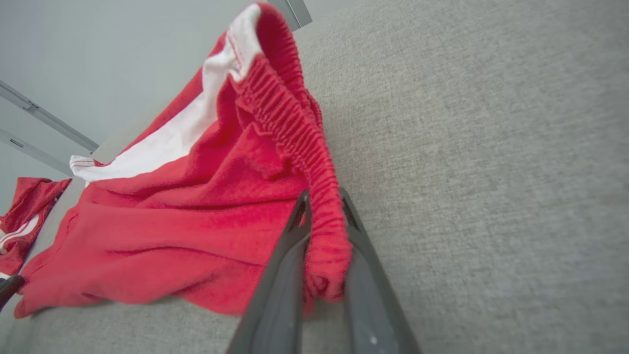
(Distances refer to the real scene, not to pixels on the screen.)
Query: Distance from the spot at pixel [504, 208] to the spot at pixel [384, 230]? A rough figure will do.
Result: About 4 cm.
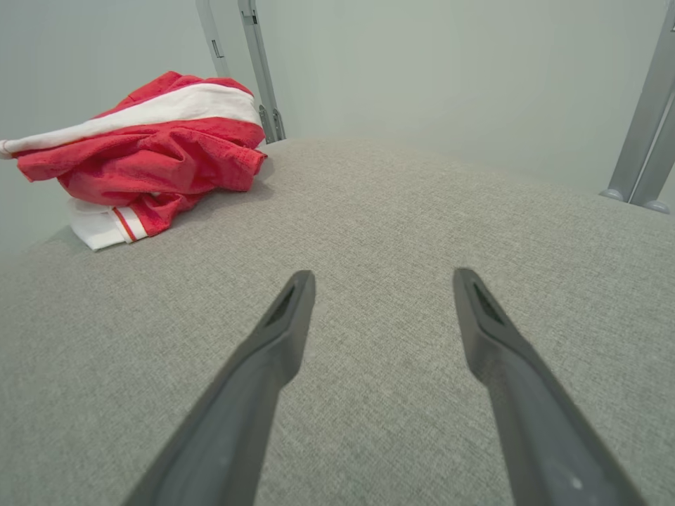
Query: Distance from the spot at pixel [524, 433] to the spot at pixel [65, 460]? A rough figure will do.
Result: About 21 cm.
